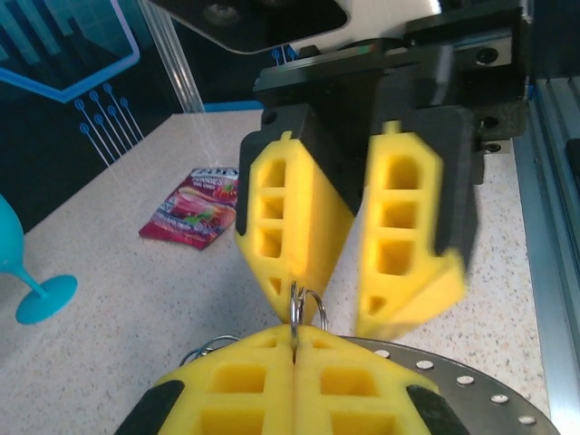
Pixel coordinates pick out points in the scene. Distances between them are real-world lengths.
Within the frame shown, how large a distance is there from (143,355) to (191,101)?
0.677 m

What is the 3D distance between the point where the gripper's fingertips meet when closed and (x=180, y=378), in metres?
0.035

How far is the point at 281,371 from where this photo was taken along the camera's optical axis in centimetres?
6.9

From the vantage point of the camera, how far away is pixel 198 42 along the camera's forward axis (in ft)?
2.563

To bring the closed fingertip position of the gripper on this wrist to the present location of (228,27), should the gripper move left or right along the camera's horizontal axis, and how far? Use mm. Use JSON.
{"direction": "left", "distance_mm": 20}

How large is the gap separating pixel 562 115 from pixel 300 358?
1.970 feet

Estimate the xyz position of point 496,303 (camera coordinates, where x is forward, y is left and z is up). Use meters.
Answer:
(0.304, -0.179, -0.075)

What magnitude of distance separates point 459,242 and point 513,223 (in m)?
0.336

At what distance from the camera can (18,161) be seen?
0.559m

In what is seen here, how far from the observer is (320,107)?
13.0 centimetres

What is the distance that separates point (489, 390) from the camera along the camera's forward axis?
0.314 feet

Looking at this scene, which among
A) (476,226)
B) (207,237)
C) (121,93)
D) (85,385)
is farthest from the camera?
(121,93)

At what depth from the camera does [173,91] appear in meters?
0.848

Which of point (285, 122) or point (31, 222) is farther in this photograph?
point (31, 222)

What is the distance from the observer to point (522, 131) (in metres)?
0.119

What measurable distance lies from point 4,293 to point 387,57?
1.859 feet

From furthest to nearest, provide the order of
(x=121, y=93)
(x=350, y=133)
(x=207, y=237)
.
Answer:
(x=121, y=93)
(x=207, y=237)
(x=350, y=133)

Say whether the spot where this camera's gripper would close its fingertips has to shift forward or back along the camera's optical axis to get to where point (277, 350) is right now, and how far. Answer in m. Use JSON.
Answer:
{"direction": "back", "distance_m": 0.017}

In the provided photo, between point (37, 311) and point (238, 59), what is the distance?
2.011 ft

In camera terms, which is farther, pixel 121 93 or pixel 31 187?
pixel 121 93

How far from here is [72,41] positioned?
62.3 centimetres

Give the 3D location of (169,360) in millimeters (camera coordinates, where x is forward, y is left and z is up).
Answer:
(334, 114, -137)

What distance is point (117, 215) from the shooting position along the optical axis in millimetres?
555

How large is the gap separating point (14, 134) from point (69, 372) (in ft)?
1.348

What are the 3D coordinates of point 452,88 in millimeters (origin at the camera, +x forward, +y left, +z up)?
(102, -47, 38)

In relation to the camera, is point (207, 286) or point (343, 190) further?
point (207, 286)

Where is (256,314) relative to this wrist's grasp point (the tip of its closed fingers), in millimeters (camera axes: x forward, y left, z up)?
(259, 34, -64)
